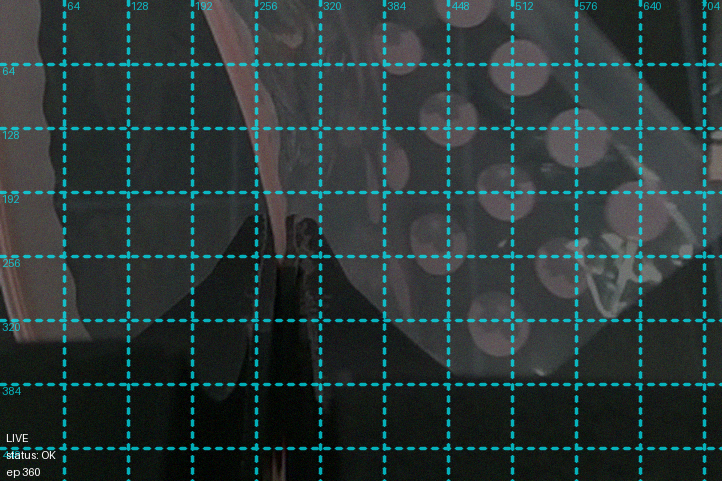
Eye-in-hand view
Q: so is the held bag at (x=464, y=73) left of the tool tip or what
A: no
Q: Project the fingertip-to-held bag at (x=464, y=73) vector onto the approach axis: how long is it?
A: The held bag at (x=464, y=73) is 168 millimetres ahead.
